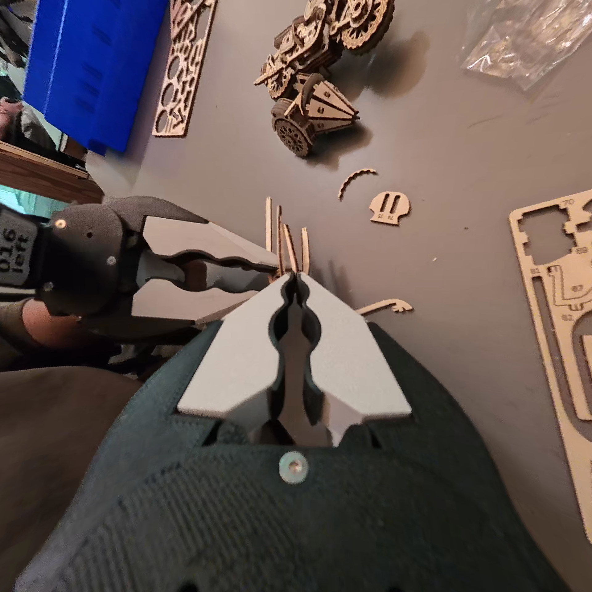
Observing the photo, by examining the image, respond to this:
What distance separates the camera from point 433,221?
16.2cm

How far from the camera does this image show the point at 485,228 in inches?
5.76

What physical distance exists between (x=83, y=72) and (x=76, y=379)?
41.5 centimetres

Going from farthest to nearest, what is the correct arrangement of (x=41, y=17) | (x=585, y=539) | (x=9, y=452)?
(x=41, y=17) → (x=9, y=452) → (x=585, y=539)

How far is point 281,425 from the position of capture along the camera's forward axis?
22.6 centimetres

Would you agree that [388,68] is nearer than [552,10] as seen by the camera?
No

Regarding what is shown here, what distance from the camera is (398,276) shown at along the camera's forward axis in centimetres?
17.3

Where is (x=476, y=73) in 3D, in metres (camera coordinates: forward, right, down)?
(0.153, 0.111, -0.137)

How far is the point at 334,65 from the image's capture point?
20.9cm

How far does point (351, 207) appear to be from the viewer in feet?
0.639

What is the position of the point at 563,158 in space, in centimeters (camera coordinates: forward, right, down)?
(12.9, 14.0, -7.2)

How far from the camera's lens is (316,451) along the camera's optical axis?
0.173 feet

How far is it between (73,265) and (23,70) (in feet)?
4.889

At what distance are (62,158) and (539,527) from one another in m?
2.550

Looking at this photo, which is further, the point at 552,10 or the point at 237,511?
the point at 552,10

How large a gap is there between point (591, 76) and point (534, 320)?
0.413ft

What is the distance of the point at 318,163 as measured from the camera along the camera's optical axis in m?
0.213

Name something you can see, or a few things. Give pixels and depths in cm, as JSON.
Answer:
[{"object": "blue box", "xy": [89, 70], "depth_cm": 35.1}, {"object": "part-built wooden vehicle", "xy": [314, 96], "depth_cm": 18.0}]
